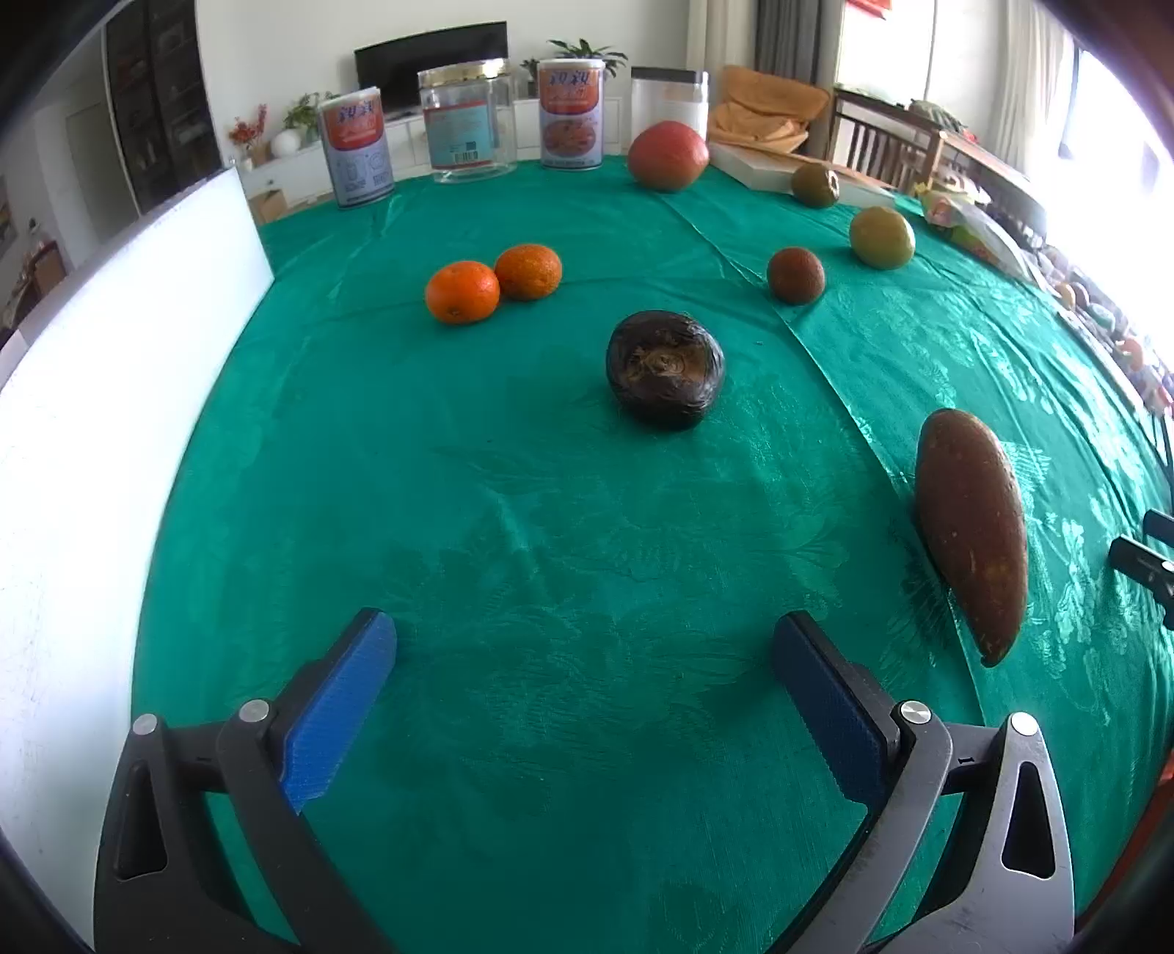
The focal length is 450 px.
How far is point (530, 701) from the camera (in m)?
0.10
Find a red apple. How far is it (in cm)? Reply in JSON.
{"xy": [668, 156], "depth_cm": 28.3}
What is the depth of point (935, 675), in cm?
9.8
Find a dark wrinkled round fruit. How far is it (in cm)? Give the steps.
Position in the image: (666, 368)
Edge pixels: (605, 360), (723, 378)
Span in the image = sqrt((723 - 605)**2 + (378 - 360)**2) = 119 px
Actual span ~ 4.1 cm
Distance from the camera = focal length * actual span / span in the image = 450 * 4.1 / 119 = 15.5 cm
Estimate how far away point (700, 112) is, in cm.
34.1
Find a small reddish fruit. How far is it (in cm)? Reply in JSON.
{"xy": [795, 274], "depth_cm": 19.5}
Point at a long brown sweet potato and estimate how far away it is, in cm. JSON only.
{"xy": [969, 533], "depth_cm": 10.0}
